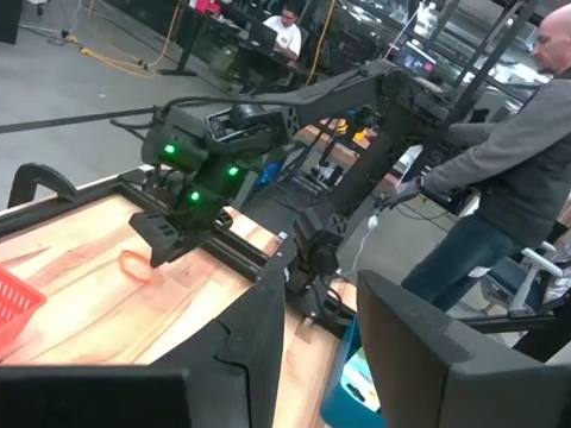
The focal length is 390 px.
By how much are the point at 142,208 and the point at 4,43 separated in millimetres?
3541

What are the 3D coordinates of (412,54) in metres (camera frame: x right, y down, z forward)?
(1.053, -1.331, 3.192)

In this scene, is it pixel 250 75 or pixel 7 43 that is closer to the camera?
pixel 7 43

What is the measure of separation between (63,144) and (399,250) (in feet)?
8.88

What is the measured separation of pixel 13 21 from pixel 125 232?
369.6 centimetres

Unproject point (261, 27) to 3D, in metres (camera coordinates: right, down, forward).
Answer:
(-0.266, -2.019, 4.181)

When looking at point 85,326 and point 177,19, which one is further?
point 177,19

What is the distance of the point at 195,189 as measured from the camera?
0.51m

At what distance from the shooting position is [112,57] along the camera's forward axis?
4.18 meters

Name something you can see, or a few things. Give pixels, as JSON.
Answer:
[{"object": "person", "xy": [525, 167]}]

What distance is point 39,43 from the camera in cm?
356.0

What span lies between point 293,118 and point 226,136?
88 millimetres

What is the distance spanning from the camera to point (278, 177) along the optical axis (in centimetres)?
289.0

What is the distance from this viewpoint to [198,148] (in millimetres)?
473

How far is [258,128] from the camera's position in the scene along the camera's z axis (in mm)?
472

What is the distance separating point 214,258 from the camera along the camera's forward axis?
69.4 cm

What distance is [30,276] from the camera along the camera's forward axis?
48.1 cm
